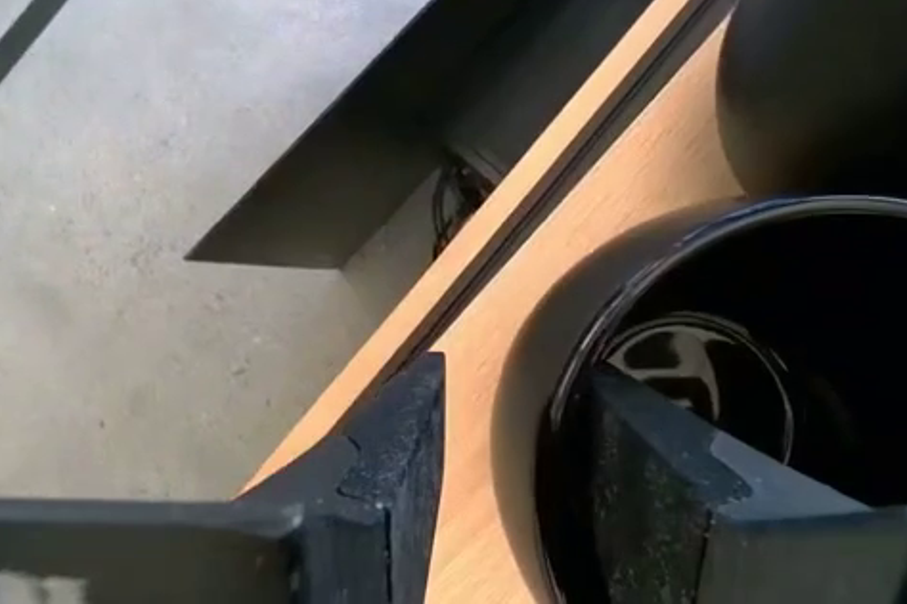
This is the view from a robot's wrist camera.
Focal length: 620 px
The black mug at pixel (884, 75) is located 9.1 cm from the end effector's fingertips.
